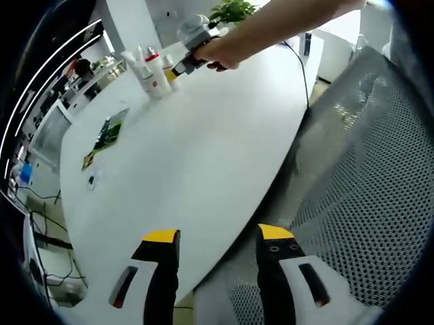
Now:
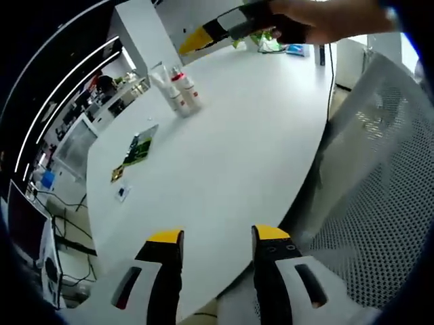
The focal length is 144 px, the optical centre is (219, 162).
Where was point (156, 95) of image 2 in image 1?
[130, 77]
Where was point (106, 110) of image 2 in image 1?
[82, 95]
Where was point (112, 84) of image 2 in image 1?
[90, 68]
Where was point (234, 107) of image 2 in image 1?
[208, 90]
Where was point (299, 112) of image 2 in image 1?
[276, 98]
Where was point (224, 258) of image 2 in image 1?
[196, 248]
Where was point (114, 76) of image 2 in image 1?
[92, 59]
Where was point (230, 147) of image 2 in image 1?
[201, 130]
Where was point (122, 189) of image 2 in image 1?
[92, 176]
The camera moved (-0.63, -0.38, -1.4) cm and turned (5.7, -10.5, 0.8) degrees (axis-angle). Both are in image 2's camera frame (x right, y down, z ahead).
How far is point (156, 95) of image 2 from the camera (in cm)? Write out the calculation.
Match in image 1: (130, 77)
Lens distortion: too large to triangulate
Depth ≈ 71.5 cm
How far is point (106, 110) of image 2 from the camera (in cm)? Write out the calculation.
Match in image 1: (82, 95)
Lens distortion: too large to triangulate
Depth ≈ 163.2 cm
